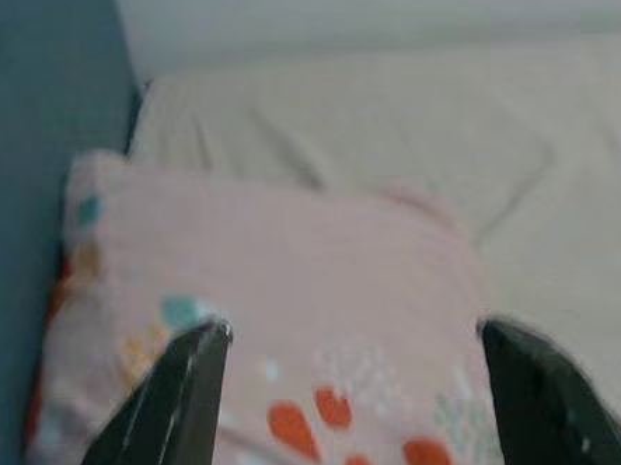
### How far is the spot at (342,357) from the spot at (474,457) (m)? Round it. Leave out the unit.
0.10

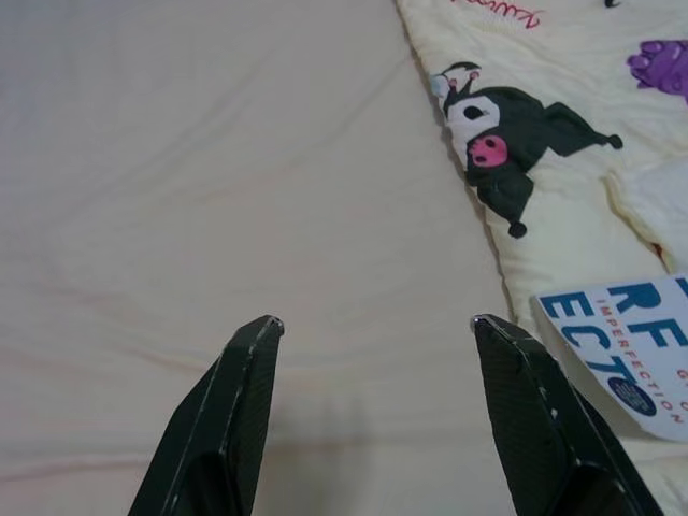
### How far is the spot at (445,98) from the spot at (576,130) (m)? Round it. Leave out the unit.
0.16

